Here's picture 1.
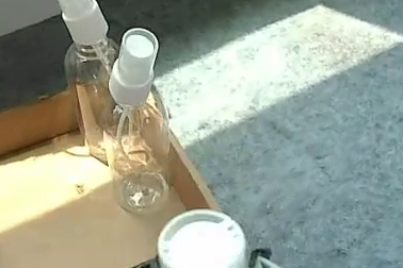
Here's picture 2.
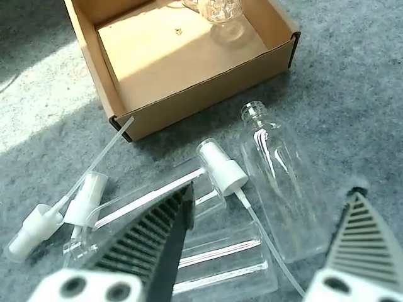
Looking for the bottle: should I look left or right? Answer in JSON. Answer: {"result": "right"}
